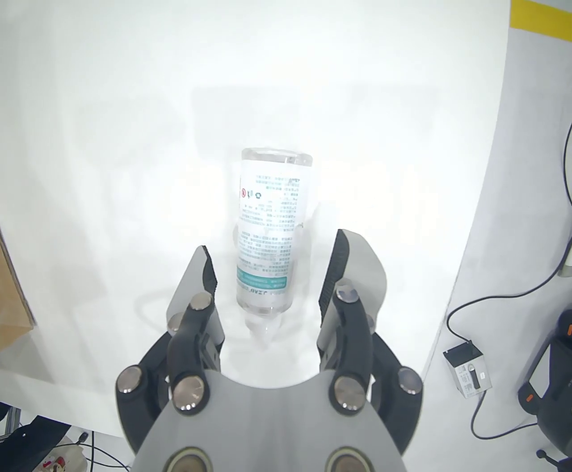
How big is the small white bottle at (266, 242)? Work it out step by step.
Real span ≈ 9.6 cm
Endpoints: (257, 315), (278, 150)
Span in pixels = sqrt((278 - 257)^2 + (315 - 150)^2) = 166 px
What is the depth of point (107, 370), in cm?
21.0
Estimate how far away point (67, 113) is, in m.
0.138
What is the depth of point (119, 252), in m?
0.169
